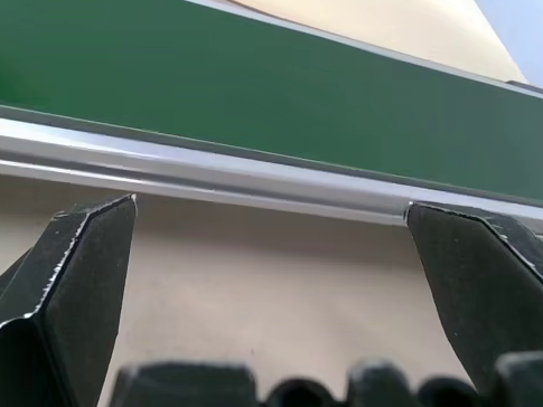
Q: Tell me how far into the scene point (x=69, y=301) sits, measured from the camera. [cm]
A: Around 6.3cm.
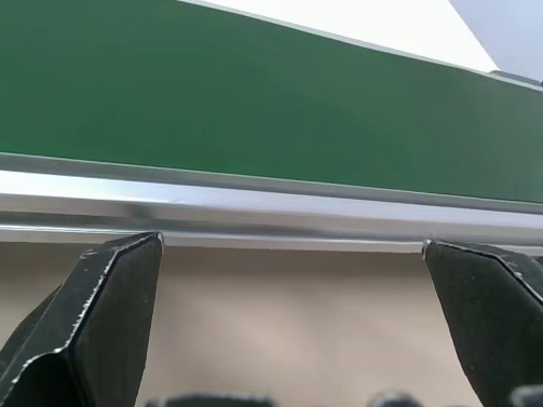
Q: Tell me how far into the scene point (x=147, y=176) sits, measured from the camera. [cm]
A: Around 10.3cm.
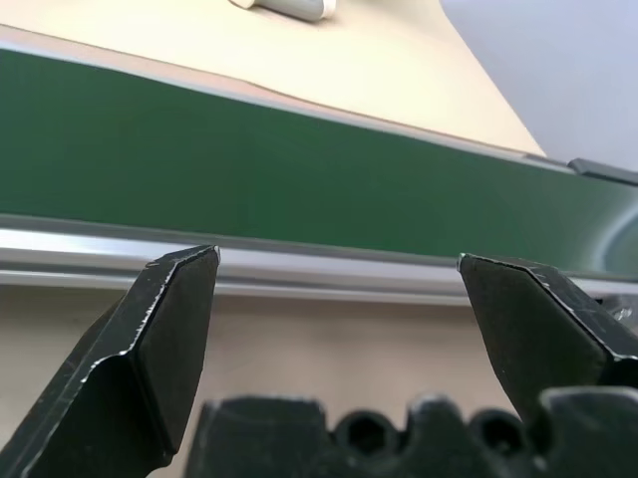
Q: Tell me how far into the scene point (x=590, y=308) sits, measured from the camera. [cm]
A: Around 6.5cm.
